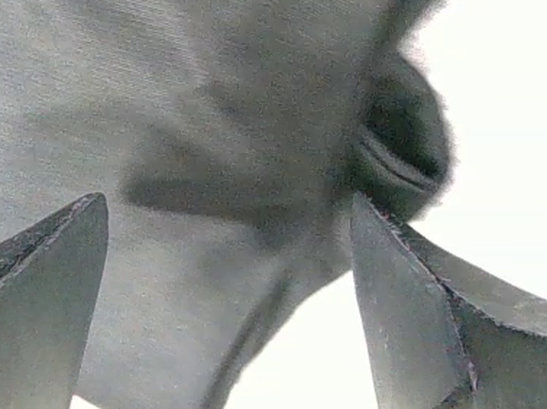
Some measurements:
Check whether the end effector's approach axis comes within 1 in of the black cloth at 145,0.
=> No.
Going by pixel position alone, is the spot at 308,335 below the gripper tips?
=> Yes.
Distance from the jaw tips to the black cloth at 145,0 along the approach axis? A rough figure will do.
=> The black cloth at 145,0: 1 in.
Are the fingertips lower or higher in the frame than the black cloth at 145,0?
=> In the frame, the fingertips appear lower than the black cloth at 145,0.
